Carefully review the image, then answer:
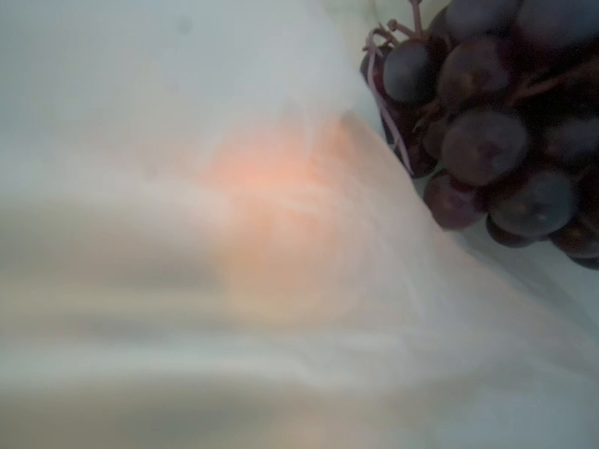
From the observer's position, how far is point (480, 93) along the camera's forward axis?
0.065m

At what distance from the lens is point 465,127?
0.209 feet

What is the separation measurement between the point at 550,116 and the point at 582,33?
18mm

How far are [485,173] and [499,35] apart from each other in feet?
0.108

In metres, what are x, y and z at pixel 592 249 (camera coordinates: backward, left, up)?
(-0.073, -0.092, -0.007)

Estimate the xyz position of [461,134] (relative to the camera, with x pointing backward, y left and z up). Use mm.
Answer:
(-64, -44, 23)

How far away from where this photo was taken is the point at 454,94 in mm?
68

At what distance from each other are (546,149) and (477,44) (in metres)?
0.032

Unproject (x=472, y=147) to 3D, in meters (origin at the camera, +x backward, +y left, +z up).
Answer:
(-0.062, -0.045, 0.019)

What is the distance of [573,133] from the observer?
0.194 ft

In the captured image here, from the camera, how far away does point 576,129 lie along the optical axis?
59mm

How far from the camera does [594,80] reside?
0.182ft

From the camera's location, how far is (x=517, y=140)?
0.058m

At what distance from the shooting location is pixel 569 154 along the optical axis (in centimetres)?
6.0

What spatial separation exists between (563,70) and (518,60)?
0.040ft

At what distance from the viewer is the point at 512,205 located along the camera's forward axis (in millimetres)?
64

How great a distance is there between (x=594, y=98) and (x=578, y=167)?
16mm
